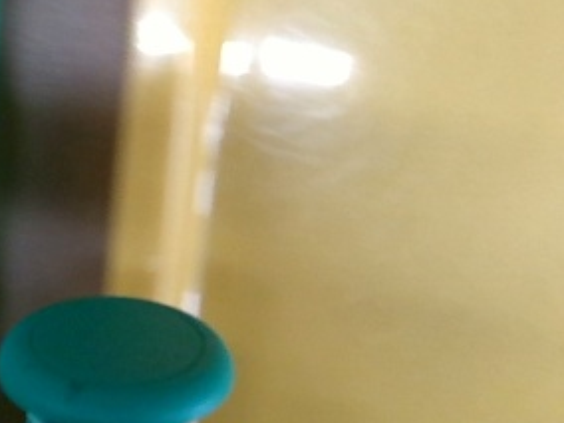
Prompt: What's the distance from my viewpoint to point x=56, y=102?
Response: 20.0 centimetres.

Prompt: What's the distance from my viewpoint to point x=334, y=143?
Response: 21.7 centimetres.

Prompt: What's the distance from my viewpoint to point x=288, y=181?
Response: 21.6 centimetres.

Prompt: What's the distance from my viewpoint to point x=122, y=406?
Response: 11.6 centimetres.

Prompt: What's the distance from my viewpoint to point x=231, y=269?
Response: 21.7 centimetres.

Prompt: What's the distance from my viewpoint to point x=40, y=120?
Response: 20.0 centimetres.

